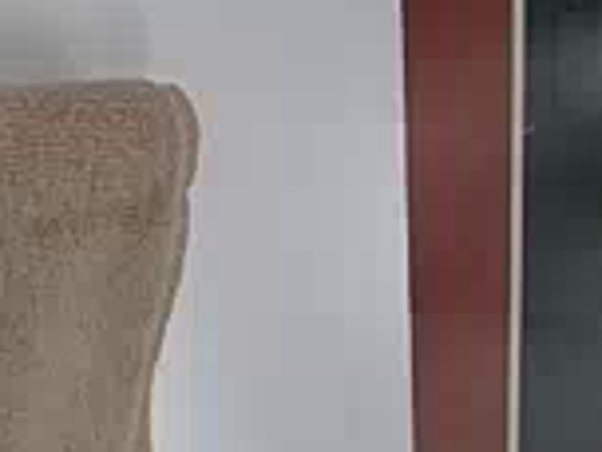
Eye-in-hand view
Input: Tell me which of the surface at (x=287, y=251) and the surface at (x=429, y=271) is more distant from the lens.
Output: The surface at (x=429, y=271) is deeper.
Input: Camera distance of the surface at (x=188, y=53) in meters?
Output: Its depth is about 0.362 m.
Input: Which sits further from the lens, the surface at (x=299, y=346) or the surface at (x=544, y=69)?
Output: Farther: the surface at (x=544, y=69)
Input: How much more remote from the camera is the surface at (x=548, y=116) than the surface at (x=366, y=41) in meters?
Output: 2.856 m.
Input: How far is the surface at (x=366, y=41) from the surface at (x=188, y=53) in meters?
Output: Around 0.146 m, point to point.
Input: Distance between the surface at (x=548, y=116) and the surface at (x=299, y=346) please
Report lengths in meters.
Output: Just about 3.060 m.
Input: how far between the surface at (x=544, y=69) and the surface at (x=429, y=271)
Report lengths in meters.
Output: approx 1.113 m
